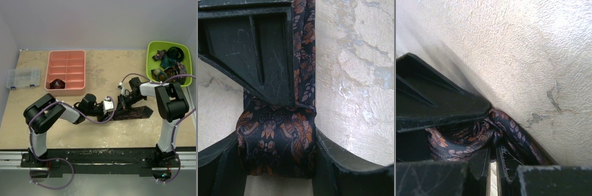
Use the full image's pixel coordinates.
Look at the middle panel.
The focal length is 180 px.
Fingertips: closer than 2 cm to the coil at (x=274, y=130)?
no
